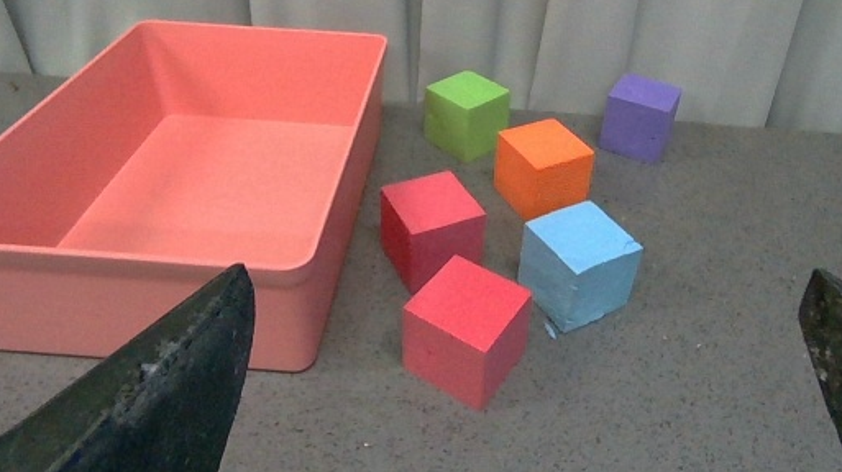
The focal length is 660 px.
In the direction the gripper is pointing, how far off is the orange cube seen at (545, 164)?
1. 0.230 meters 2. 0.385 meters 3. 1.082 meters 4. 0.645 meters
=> 2. 0.385 meters
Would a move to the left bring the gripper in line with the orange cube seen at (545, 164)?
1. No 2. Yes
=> 1. No
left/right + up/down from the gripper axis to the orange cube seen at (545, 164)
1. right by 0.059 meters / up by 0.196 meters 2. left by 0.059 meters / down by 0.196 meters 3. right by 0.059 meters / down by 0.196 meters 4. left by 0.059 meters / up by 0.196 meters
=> 3. right by 0.059 meters / down by 0.196 meters
